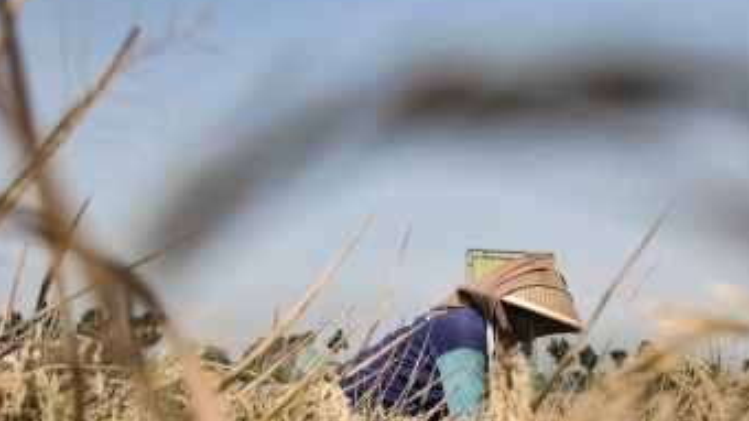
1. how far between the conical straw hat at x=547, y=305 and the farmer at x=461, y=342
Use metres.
~0.38 m
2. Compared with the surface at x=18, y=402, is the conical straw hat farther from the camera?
yes
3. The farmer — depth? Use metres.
~4.63 m
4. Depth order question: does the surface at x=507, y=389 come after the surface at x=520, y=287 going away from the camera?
no
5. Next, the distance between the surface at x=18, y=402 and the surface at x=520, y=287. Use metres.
~2.92 m
